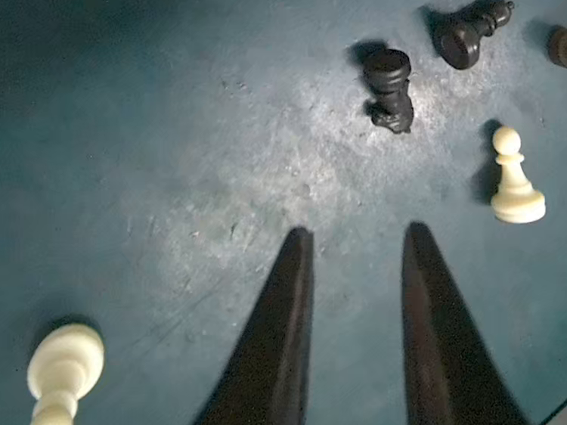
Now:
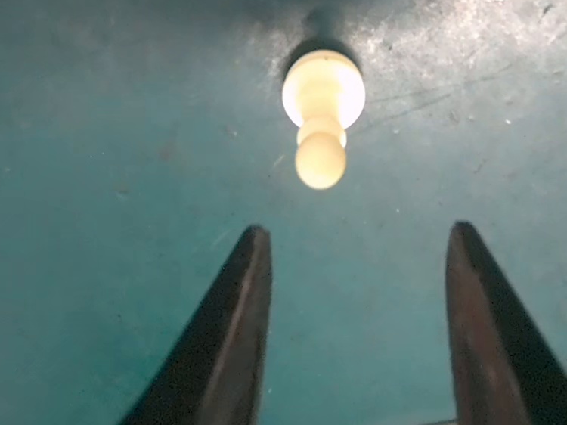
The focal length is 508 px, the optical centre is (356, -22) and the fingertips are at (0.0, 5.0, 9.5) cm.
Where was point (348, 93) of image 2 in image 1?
[84, 358]
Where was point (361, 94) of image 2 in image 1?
[100, 352]
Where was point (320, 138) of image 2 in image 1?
[49, 413]
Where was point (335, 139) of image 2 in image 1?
[64, 409]
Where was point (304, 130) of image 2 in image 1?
[41, 411]
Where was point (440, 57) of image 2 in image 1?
[163, 294]
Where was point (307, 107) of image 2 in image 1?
[44, 385]
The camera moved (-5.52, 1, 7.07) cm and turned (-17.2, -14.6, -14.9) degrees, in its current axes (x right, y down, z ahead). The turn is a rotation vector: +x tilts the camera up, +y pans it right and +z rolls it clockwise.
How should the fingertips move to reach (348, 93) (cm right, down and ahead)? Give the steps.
Match in image 1: (84, 358)
Lens distortion: small
Corrected for the turn = (84, 358) rotated by (17.2, 14.6, 14.9) degrees = (206, 89)
Disparity in x = 206 - 348 = -142 px
Pixels from centre = 206 - 356 = -150 px
Depth = (focal length * move right - pixels from centre * move ahead) / disparity = (508 * (-5.52) - (-150) * 7.07) / (-142) = (-2804.16 - (-1060.5)) / (-142) = -1743.66 / (-142) = 12.3 cm
Right of the camera: about -0.2 cm
Down from the camera: about 2.6 cm
From the fingertips = (right, down, depth) - fingertips = (-0.2, 2.6, 12.3) - (0.0, 5.0, 9.5) = (-0.2, -2.4, 2.8) cm
Between the fingers? no
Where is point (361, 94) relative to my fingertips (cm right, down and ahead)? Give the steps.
Match in image 1: (100, 352)
Lens distortion: small
Corrected for the turn = (100, 352) rotated by (17.2, 14.6, 14.9) degrees = (218, 89)
Disparity in x = 218 - 361 = -143 px
Pixels from centre = 218 - 356 = -138 px
Depth = (focal length * move right - pixels from centre * move ahead) / disparity = (508 * (-5.52) - (-138) * 7.07) / (-143) = (-2804.16 - (-975.66)) / (-143) = -1828.5 / (-143) = 12.8 cm
Right of the camera: about 0.1 cm
Down from the camera: about 2.7 cm
From the fingertips = (right, down, depth) - fingertips = (0.1, 2.7, 12.8) - (0.0, 5.0, 9.5) = (0.1, -2.3, 3.3) cm
Between the fingers? no
